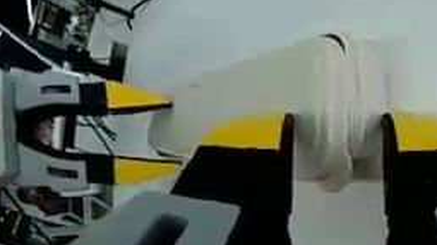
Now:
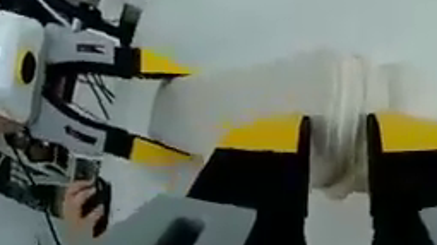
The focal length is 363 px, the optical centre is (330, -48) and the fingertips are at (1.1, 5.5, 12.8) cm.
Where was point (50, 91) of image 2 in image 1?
[33, 139]
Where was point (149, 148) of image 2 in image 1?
[129, 165]
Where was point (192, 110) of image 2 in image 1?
[187, 130]
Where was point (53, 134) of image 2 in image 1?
[39, 178]
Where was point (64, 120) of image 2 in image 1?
[45, 162]
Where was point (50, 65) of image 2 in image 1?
[19, 112]
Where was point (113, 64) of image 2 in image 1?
[80, 102]
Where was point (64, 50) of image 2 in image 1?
[29, 94]
